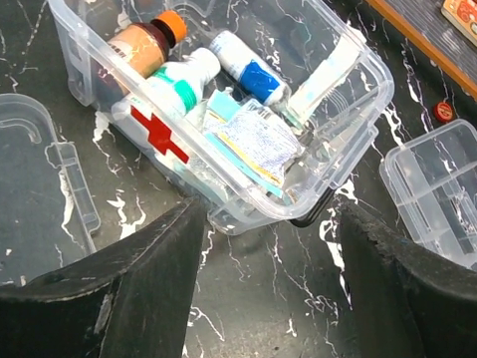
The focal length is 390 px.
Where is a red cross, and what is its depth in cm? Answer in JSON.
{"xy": [158, 138], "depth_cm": 29.6}
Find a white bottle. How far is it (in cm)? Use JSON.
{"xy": [176, 87], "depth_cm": 32.5}
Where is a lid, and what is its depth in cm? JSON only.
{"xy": [30, 217], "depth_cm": 29.4}
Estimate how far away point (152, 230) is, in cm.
11.0
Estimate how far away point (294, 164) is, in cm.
34.5
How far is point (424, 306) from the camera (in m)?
0.064
